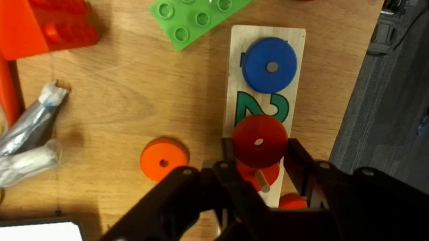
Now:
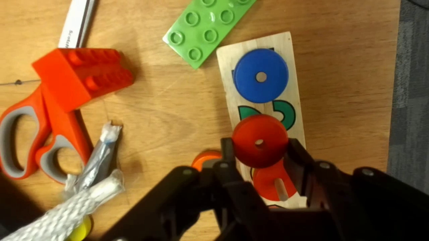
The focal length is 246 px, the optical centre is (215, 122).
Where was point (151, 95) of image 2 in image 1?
[115, 64]
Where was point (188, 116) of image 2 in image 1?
[152, 97]
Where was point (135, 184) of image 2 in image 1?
[71, 159]
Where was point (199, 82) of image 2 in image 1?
[173, 64]
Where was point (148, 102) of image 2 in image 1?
[109, 71]
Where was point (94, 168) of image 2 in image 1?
[23, 133]
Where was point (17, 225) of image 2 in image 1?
out of view
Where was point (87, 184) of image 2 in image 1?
[9, 150]
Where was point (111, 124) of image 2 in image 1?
[56, 84]
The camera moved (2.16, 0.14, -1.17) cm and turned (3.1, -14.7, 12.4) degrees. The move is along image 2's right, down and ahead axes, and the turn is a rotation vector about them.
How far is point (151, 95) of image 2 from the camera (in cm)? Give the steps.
Same point in image 1: (115, 64)
Lens distortion: small
Without the rotation = (115, 64) rotated by (-3.1, 14.7, -12.4) degrees = (175, 96)
Parallax in x = 175 − 151 = 24 px
Pixels from centre = 175 − 215 = -40 px
Depth = (focal length × move right − pixels from centre × move ahead) / parallax = (246 × 2.16 − (-40) × (-1.17)) / 24 = (531.36 − 46.8) / 24 = 484.56 / 24 = 20.2 cm
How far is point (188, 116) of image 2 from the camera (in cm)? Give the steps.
Same point in image 1: (152, 97)
Lens distortion: small
Without the rotation = (152, 97) rotated by (-3.1, 14.7, -12.4) degrees = (214, 118)
Parallax in x = 214 − 188 = 26 px
Pixels from centre = 214 − 215 = -1 px
Depth = (focal length × move right − pixels from centre × move ahead) / parallax = (246 × 2.16 − (-1) × (-1.17)) / 26 = (531.36 − 1.17) / 26 = 530.19 / 26 = 20.4 cm
